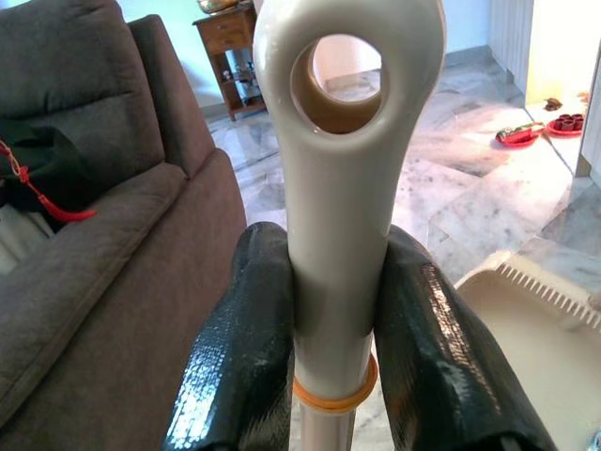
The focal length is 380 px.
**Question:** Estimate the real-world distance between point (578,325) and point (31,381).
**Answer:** 26.2 inches

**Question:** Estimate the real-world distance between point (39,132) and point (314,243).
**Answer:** 36.3 inches

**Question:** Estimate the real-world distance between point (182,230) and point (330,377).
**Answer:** 32.8 inches

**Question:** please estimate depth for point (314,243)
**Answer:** 2.9 inches

